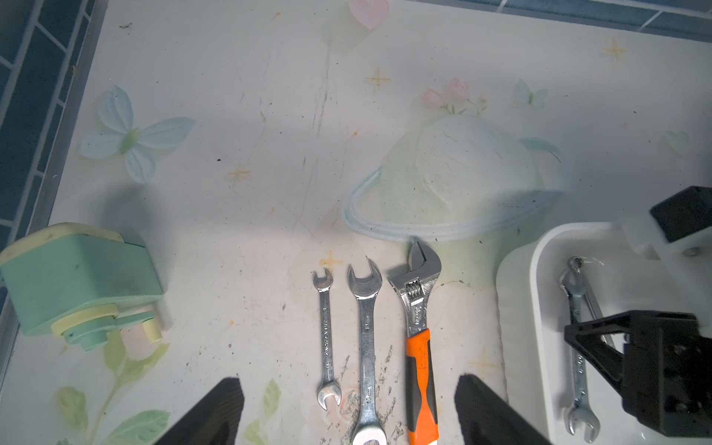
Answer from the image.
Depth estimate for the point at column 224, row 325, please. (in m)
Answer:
approximately 0.247 m
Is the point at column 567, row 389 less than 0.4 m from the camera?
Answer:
yes
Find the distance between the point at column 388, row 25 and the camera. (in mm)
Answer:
approximately 322 mm
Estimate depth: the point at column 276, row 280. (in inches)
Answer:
approximately 10.1 in
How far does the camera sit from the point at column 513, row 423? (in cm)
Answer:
approximately 6.6 cm
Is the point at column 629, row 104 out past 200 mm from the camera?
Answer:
yes
